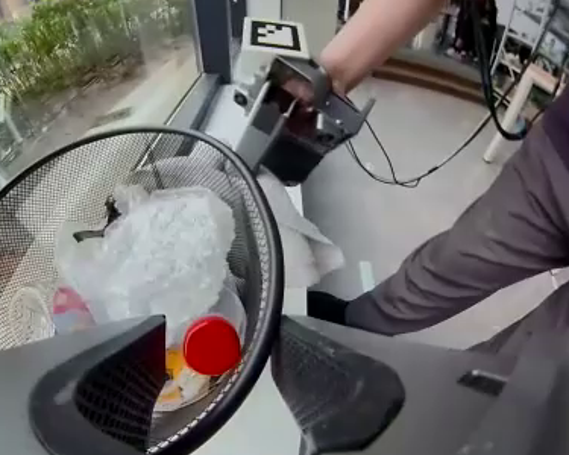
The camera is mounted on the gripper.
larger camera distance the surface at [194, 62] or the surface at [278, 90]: the surface at [194, 62]
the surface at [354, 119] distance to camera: 0.226 m
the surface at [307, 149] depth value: 0.246 m
